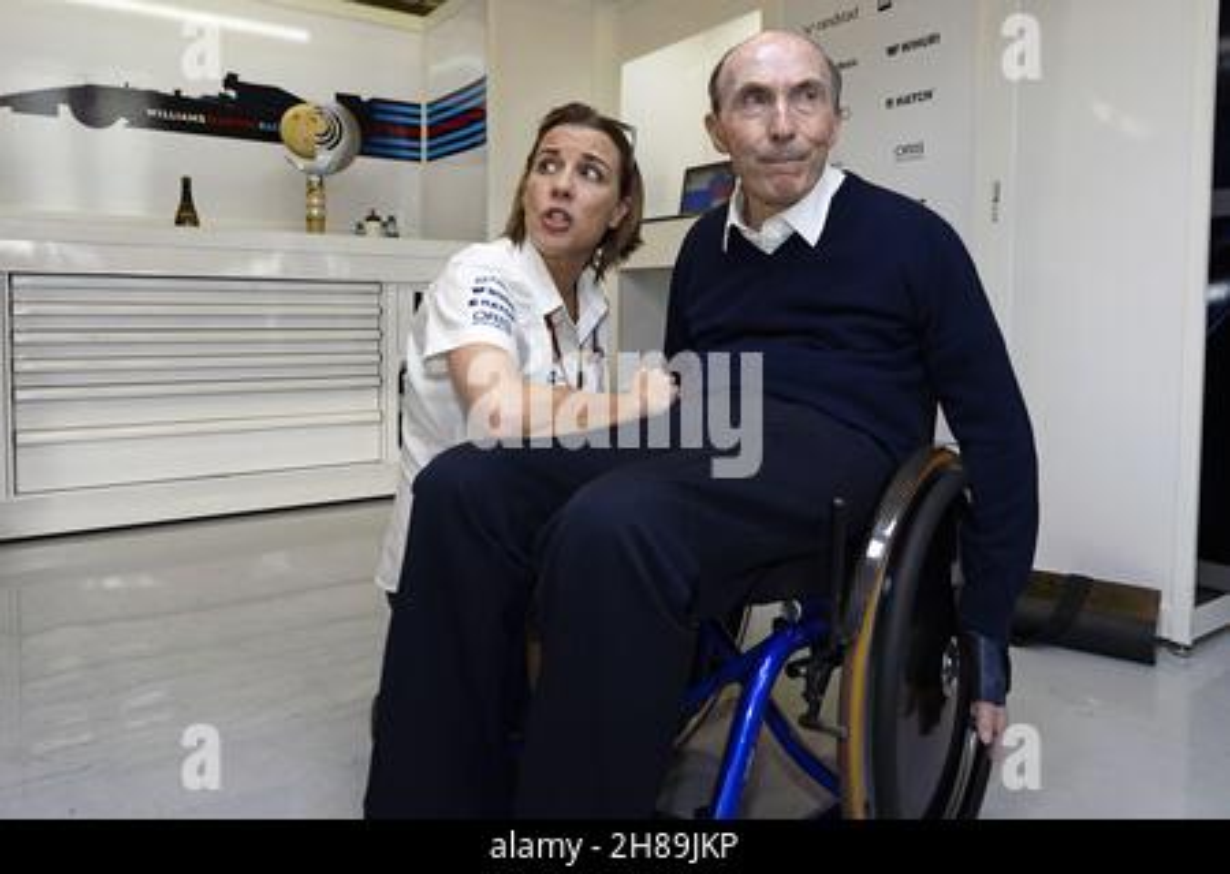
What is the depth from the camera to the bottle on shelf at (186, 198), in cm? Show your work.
Opposite edges: (186, 175), (186, 227)
Physical size across the line of sight ≈ 22.7 cm
Size in pixels = 227 - 175 = 52 px
Focal length ≈ 960 px
Depth = focal length · physical size / size in pixels = 960 · 22.7 / 52 = 419.1 cm
